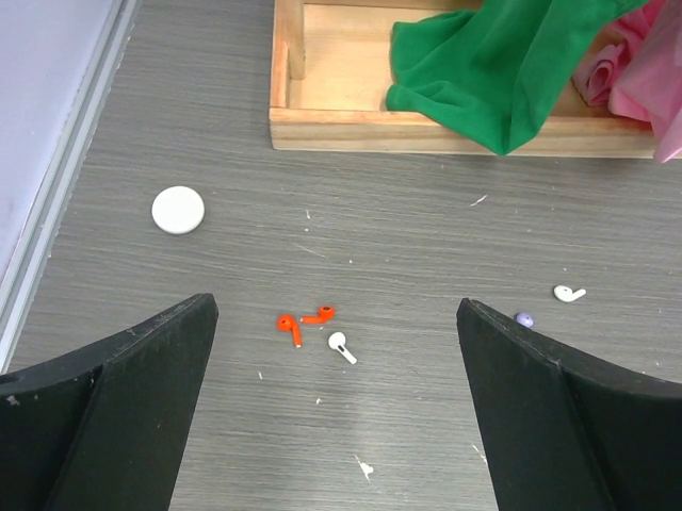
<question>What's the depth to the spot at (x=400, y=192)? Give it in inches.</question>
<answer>Maybe 17.7 inches.</answer>
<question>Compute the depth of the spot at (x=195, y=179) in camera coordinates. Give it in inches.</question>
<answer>The spot at (x=195, y=179) sits about 17.2 inches away.</answer>
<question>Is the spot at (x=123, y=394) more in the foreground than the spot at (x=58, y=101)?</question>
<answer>Yep</answer>
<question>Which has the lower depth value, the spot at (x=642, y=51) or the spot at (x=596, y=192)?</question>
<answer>The spot at (x=642, y=51) is in front.</answer>
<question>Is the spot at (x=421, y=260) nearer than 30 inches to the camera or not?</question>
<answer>Yep</answer>
